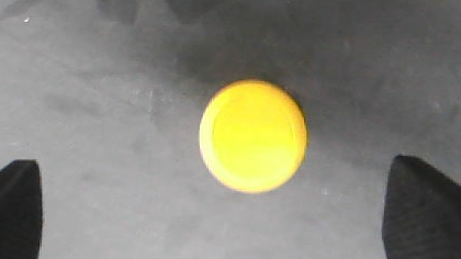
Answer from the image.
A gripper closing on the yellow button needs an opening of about 39 mm.
